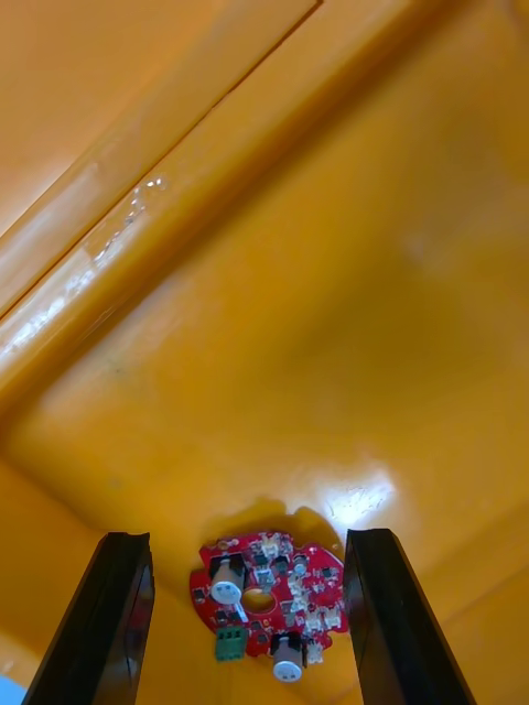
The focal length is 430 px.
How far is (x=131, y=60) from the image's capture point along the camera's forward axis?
0.553 ft

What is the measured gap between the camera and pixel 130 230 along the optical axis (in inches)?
4.95

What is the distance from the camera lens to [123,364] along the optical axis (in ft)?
0.665

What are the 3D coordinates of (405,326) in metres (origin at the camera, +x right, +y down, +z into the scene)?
(0.072, -0.007, 0.205)

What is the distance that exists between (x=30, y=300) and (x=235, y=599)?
17.6 cm

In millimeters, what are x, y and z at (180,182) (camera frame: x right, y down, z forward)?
(-21, -45, 123)

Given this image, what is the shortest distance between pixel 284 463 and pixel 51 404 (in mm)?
119

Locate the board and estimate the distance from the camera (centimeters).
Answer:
(270, 606), 24.1 centimeters

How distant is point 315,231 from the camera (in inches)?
7.51

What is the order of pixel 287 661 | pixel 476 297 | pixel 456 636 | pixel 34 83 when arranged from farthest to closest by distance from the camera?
pixel 456 636 > pixel 287 661 > pixel 476 297 > pixel 34 83

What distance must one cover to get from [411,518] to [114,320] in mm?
189

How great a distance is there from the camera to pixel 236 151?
12.1 cm

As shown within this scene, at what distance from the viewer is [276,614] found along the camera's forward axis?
0.781ft

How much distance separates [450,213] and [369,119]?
0.178 feet

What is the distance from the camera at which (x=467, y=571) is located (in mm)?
250

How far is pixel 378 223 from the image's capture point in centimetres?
19.1

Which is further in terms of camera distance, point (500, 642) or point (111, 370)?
point (500, 642)

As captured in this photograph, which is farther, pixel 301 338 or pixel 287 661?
pixel 287 661
